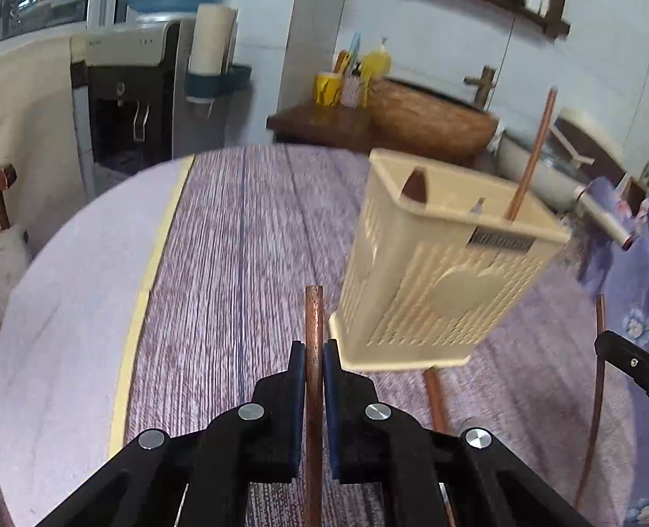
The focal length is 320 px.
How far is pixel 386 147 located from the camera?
0.722 m

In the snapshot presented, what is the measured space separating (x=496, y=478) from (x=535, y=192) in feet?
2.618

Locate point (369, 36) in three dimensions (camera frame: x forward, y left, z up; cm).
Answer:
(92.9, -16.6, 80.4)

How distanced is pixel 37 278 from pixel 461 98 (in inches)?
47.72

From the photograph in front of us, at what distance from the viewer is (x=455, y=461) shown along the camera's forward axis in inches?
2.45

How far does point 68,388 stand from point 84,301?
91 millimetres

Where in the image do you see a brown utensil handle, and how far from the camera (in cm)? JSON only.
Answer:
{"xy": [435, 394], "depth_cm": 24.0}

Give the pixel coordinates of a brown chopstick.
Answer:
(314, 320)

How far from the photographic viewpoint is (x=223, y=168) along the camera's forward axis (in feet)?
1.540

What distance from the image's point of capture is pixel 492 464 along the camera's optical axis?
5.4 cm

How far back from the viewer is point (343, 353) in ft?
0.819

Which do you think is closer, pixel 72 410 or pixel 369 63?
pixel 72 410

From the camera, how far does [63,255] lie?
10.59 inches

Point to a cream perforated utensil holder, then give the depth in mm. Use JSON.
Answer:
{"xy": [440, 273], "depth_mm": 183}

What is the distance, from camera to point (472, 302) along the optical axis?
20.8 cm

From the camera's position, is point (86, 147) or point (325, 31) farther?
point (325, 31)

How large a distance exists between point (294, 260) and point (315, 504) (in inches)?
10.12

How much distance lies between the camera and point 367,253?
7.90 inches

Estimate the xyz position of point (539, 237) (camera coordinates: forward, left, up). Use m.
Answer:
(0.172, -0.137, 0.017)

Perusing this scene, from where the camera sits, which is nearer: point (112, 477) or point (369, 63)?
point (112, 477)

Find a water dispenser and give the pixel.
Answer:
(135, 89)
